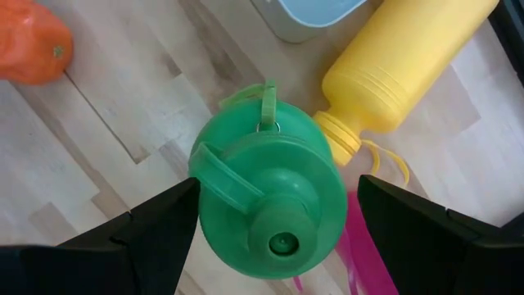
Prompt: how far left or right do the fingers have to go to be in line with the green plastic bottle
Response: 0.3 inches left

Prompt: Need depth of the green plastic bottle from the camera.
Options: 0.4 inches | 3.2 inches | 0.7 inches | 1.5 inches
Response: 3.2 inches

